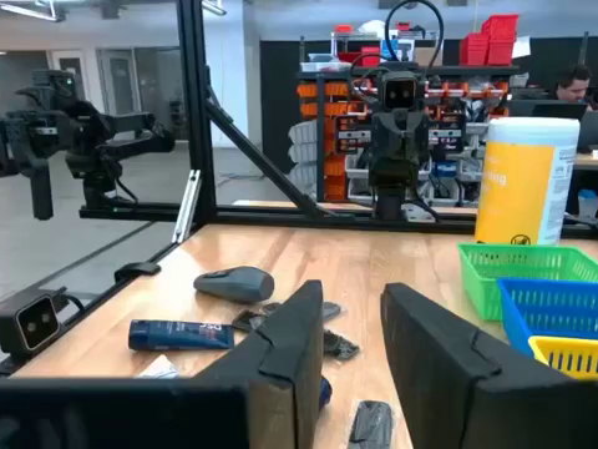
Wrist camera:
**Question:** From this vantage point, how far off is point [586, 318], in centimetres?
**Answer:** 41.7cm.

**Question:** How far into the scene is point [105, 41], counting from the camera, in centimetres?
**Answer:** 402.1cm.

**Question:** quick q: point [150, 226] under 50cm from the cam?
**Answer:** No.

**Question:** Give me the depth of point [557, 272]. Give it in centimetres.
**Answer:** 51.7cm.

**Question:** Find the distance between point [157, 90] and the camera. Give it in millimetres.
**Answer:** 4109mm.

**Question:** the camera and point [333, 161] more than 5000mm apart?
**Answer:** No.

